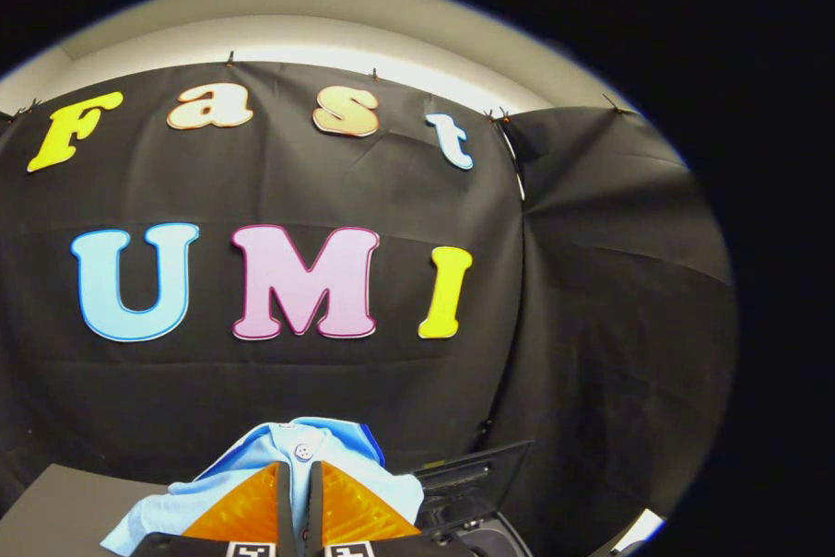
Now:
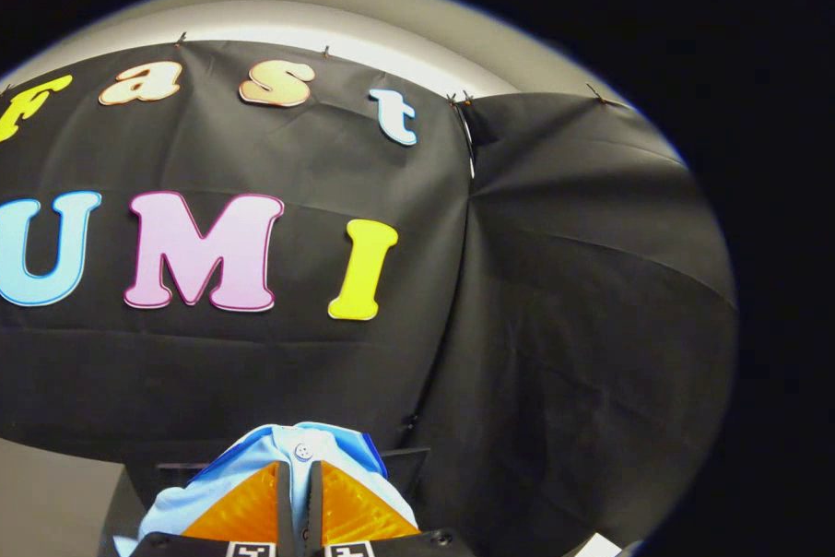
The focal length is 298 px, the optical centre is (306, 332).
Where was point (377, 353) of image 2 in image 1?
[459, 366]
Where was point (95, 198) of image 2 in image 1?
[192, 231]
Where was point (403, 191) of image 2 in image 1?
[471, 215]
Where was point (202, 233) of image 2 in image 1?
[307, 267]
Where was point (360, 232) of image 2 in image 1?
[443, 259]
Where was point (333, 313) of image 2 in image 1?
[422, 333]
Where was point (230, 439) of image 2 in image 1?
hidden
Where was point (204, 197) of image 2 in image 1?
[305, 231]
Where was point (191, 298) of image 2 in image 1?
[300, 328]
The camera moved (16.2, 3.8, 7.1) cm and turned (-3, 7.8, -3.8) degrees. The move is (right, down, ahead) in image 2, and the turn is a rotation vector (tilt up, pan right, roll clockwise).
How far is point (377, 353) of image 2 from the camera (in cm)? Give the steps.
Match in image 1: (459, 366)
Lens distortion: too large to triangulate
Depth ≈ 86.2 cm
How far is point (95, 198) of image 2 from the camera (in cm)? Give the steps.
Match in image 1: (192, 231)
Lens distortion: too large to triangulate
Depth ≈ 50.4 cm
